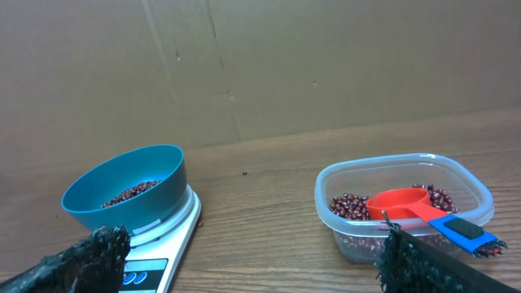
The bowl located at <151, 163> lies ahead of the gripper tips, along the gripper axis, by 32.5 cm.
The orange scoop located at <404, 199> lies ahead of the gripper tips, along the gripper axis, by 16.1 cm.
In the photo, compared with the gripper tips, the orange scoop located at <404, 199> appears higher.
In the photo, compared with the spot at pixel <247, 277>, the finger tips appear higher.
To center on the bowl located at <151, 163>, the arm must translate left.
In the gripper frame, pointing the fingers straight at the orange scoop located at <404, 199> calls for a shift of 15.5 cm to the right and 9.9 cm down.
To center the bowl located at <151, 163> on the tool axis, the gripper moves 18.6 cm to the left and 14.4 cm down.
